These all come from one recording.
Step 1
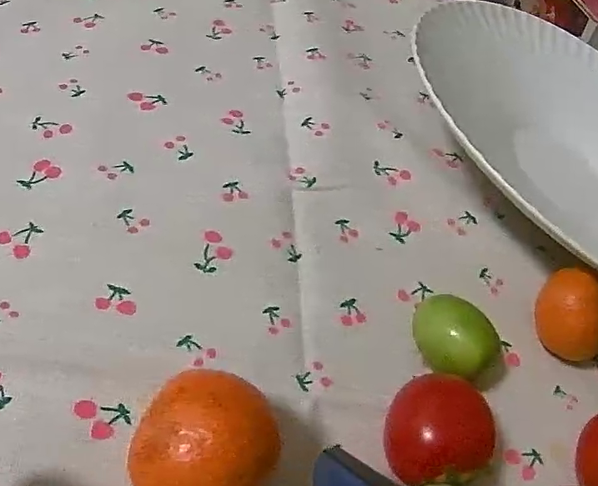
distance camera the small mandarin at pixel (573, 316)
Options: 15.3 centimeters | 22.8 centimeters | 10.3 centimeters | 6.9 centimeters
22.8 centimeters
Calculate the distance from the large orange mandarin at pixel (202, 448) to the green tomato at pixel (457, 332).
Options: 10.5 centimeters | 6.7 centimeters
10.5 centimeters
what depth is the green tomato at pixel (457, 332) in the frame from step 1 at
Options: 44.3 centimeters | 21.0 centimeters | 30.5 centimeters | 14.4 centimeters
21.0 centimeters
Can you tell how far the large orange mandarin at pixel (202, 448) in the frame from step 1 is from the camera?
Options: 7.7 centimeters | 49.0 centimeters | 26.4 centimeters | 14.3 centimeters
14.3 centimeters
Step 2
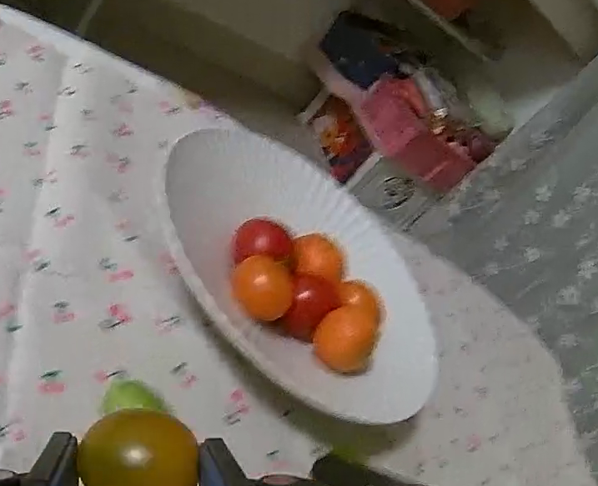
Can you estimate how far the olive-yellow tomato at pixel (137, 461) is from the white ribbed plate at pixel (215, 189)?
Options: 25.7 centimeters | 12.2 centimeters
25.7 centimeters
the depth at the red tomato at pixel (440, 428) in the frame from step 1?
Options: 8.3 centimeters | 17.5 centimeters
17.5 centimeters
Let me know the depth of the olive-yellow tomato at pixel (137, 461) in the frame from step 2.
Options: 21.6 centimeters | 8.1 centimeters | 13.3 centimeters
13.3 centimeters
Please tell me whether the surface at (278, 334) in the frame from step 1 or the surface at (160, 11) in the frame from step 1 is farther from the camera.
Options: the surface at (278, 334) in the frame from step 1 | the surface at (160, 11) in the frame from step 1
the surface at (160, 11) in the frame from step 1
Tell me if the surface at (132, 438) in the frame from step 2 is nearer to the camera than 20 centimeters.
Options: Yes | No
Yes
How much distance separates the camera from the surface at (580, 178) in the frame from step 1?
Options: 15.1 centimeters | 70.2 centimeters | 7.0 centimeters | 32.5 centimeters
32.5 centimeters
